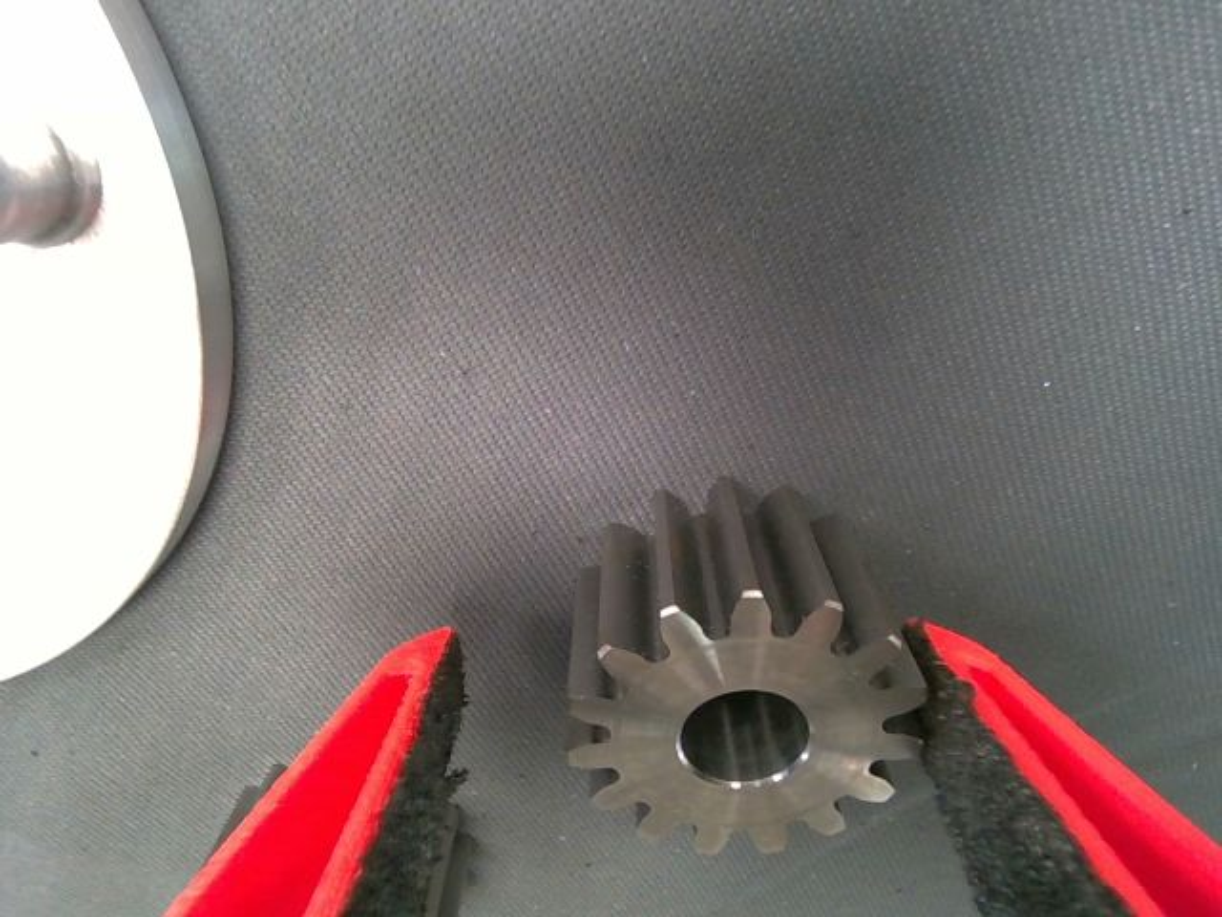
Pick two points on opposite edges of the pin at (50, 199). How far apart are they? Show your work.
Physical size ≈ 1.1 cm
Edges: (50, 128), (50, 245)
Size in the image = 245 - 128 = 117 px
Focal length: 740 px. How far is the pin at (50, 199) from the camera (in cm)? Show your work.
Distance from the camera = focal length × physical size / size in the image = 740 × 1.1 / 117 = 7.0 cm
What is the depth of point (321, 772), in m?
0.07
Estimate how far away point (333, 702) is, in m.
0.12
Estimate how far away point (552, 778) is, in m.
0.12
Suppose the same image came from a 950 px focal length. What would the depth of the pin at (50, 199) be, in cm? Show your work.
Distance from the camera = focal length × physical size / size in the image = 950 × 1.1 / 117 = 8.9 cm
